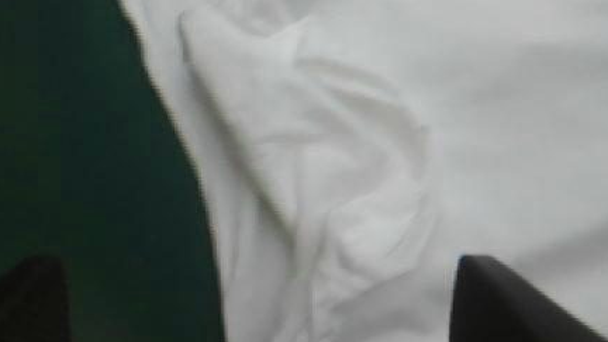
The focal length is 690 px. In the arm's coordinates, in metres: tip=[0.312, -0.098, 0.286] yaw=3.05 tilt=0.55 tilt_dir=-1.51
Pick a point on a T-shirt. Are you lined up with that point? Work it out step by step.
T-shirt: at (404, 100)
Where the gripper would land: (300, 271)
Offset right in the image ≈ 0.048 m
Offset up in the image ≈ 0.074 m
Image right, in the arm's axes = (cos(yaw), sin(yaw)) = (cos(3.05), sin(3.05)) = (-0.996, 0.091)
Image up, in the arm's axes = (-sin(yaw), cos(yaw)) = (-0.091, -0.996)
Move = offset right × image right + offset up × image up = 0.048 × (-0.996, 0.091) + 0.074 × (-0.091, -0.996) = (-0.055, -0.069) m
New position = tip + move = (0.312, -0.098) + (-0.055, -0.069) = (0.257, -0.167) m
Length of the move = √((-0.055)² + (-0.069)²) = 0.088 m
Lined up (within 0.02 m)? 0.088 ≥ 0.02, so no
